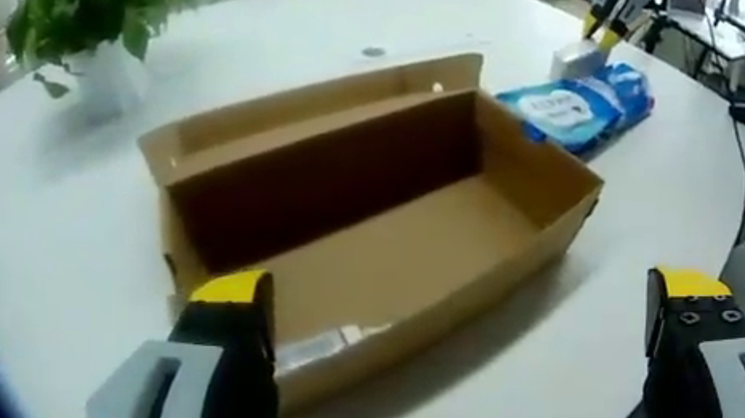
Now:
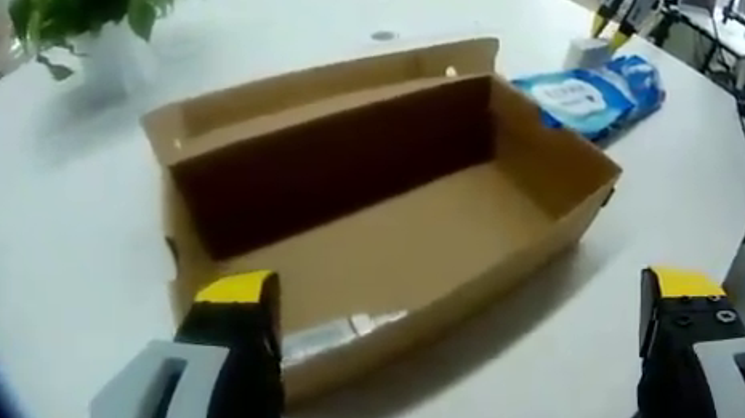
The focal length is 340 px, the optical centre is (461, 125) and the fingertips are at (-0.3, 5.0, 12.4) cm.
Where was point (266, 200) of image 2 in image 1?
[261, 217]
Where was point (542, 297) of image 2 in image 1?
[529, 306]
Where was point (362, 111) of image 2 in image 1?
[353, 128]
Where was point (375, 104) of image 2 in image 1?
[366, 122]
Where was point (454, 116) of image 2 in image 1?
[440, 131]
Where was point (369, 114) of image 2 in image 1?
[359, 131]
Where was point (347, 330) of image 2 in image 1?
[337, 340]
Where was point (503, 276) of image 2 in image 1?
[493, 284]
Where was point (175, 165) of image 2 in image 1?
[172, 185]
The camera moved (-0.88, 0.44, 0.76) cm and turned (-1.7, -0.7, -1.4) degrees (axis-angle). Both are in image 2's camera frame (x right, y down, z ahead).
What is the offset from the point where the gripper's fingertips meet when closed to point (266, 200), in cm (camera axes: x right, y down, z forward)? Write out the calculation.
In image 1: (261, 217)
Lens distortion: too large to triangulate
Depth ~ 22.6 cm
Right of the camera ~ -15.0 cm
Down from the camera ~ 5.8 cm
From the fingertips = (right, down, depth) - fingertips = (-15.0, 5.8, 22.6) - (-0.3, 5.0, 12.4) = (-14.7, 0.8, 10.2) cm
Between the fingers? no
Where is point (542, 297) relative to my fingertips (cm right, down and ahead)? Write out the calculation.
In image 1: (529, 306)
Lens distortion: too large to triangulate
Depth ~ 23.4 cm
Right of the camera ~ 6.2 cm
Down from the camera ~ 13.3 cm
From the fingertips = (right, down, depth) - fingertips = (6.2, 13.3, 23.4) - (-0.3, 5.0, 12.4) = (6.5, 8.3, 11.0) cm
Between the fingers? no
